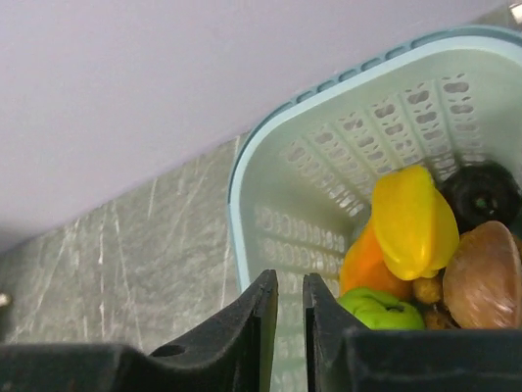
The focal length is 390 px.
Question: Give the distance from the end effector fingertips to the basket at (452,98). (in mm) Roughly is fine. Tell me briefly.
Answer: Close to 164 millimeters.

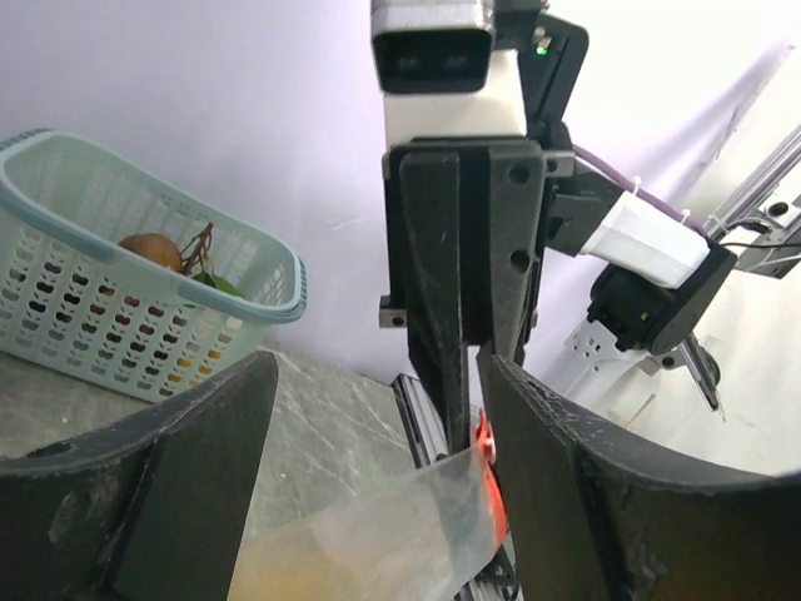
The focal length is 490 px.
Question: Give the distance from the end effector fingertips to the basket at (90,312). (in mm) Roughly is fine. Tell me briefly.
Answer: Close to 400 millimeters.

